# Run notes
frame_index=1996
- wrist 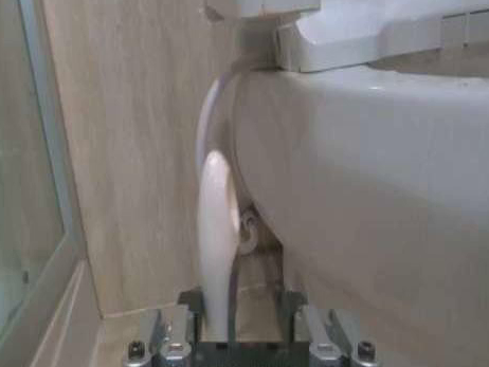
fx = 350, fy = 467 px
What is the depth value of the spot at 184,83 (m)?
0.699 metres.
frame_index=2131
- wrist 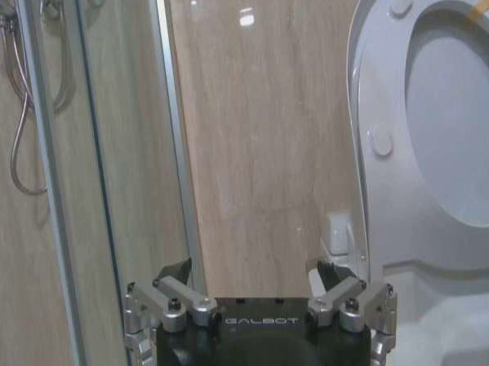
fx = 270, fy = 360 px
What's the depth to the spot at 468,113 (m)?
0.479 metres.
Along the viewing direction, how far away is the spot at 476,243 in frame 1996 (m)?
0.216 metres.
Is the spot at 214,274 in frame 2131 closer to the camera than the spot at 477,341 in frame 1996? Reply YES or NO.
NO.
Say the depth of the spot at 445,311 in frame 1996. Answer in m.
0.242 metres.
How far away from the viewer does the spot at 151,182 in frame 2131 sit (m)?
0.697 metres.
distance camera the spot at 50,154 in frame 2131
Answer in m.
0.369 metres.
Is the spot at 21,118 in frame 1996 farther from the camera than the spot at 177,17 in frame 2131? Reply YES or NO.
NO.
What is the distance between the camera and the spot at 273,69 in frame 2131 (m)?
0.787 metres.
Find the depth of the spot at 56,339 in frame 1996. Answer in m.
0.585 metres.
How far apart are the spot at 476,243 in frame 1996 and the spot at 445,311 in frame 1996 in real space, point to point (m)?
0.047 metres.
